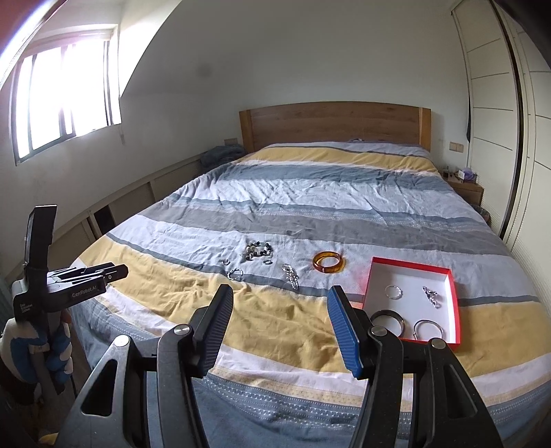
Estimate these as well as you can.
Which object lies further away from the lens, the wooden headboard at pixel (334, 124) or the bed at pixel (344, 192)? The wooden headboard.
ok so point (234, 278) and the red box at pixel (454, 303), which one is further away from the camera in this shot Point (234, 278).
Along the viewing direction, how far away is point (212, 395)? About 25.0 cm.
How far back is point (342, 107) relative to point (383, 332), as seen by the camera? About 152.2 cm.
